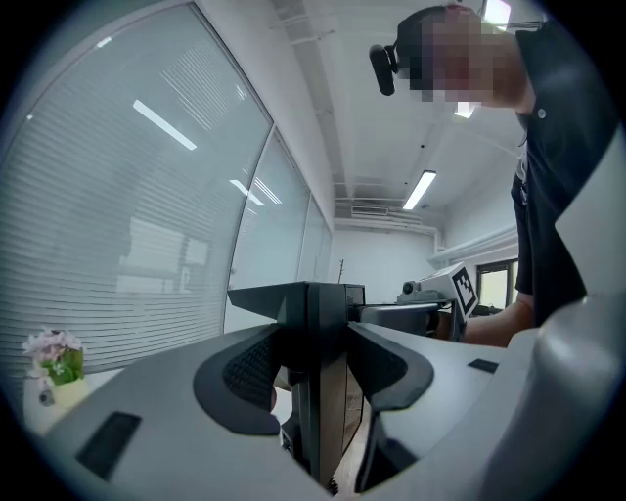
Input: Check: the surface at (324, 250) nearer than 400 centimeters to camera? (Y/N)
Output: Y
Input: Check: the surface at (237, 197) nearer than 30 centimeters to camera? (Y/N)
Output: N
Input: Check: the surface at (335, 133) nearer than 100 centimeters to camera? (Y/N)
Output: N
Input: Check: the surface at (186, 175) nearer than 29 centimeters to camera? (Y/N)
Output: N
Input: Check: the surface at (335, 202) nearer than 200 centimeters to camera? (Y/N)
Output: N
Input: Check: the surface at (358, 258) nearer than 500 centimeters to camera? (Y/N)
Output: Y
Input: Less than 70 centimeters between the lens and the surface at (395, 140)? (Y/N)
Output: N
